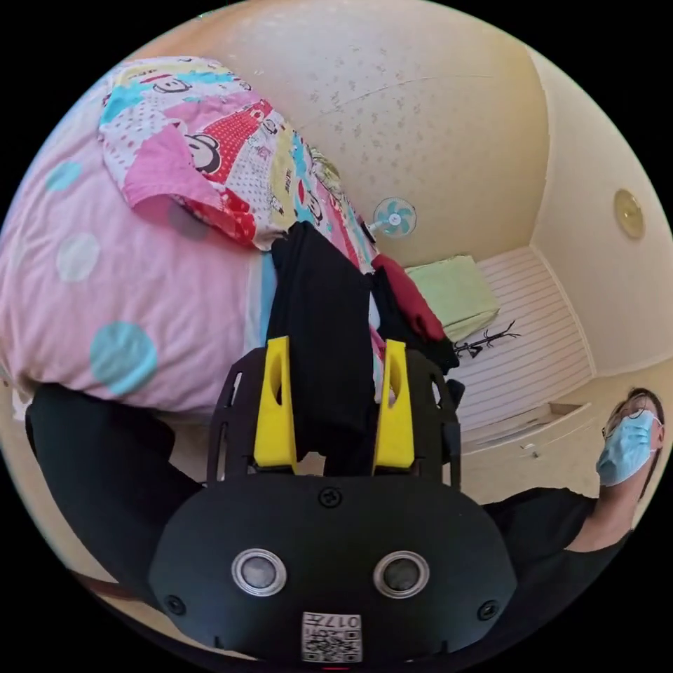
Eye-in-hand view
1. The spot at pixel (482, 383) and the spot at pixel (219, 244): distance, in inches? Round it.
roughly 101in
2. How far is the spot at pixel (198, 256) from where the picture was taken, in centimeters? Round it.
Roughly 17cm from the viewpoint.
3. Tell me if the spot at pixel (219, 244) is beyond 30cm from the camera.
No
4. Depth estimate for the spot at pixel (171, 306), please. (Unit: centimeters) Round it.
Somewhere near 14cm.
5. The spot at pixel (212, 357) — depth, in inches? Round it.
7in from the camera.
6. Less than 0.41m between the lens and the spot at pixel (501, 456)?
No
